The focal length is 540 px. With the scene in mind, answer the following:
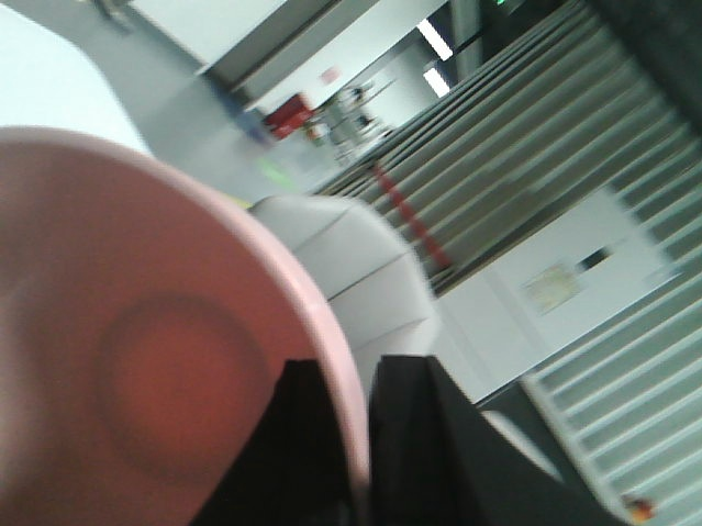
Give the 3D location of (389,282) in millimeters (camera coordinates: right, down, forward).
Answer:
(81, 42, 1143)

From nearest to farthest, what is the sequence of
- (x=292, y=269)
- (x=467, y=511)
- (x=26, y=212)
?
(x=467, y=511), (x=292, y=269), (x=26, y=212)

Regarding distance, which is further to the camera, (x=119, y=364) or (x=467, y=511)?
(x=119, y=364)

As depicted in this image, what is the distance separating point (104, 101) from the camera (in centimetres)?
68.9

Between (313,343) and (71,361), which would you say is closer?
(313,343)

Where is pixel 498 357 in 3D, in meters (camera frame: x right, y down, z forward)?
(0.767, 0.492, 2.845)

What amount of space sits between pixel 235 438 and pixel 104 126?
0.593m

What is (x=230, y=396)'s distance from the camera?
15.7cm

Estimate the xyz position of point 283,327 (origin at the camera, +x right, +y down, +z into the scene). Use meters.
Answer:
(-0.018, 0.017, 0.143)

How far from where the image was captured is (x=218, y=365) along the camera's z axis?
0.512 feet

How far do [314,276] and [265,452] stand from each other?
1046 mm

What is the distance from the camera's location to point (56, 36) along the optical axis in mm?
684

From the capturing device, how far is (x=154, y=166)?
10.5cm

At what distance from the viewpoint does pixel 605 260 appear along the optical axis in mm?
2777

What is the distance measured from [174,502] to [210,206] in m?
0.097

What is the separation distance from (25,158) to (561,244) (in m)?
2.983

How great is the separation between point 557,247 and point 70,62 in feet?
8.576

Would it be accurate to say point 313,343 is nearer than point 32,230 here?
Yes

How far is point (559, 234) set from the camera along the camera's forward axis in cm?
286.6

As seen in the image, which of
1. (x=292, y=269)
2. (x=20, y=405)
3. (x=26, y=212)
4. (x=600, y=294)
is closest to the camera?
(x=292, y=269)

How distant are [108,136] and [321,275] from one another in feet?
1.877

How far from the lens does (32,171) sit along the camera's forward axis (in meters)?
0.115

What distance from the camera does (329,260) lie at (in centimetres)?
113.5
